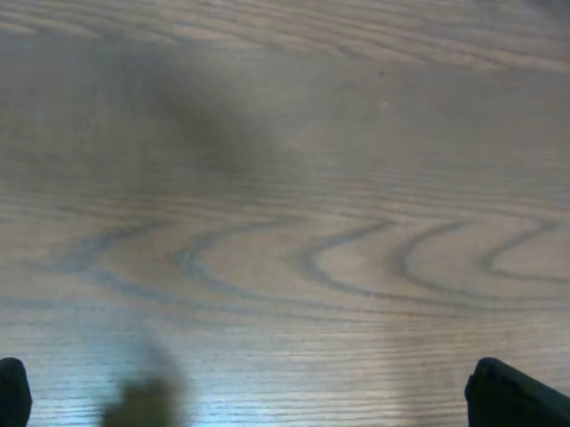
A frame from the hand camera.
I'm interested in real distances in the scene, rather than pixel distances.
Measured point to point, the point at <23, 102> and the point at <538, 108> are 21.7in apart.
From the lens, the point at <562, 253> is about 20.1in away.
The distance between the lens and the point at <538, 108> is 21.6in.
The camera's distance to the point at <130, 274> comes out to 15.1in.
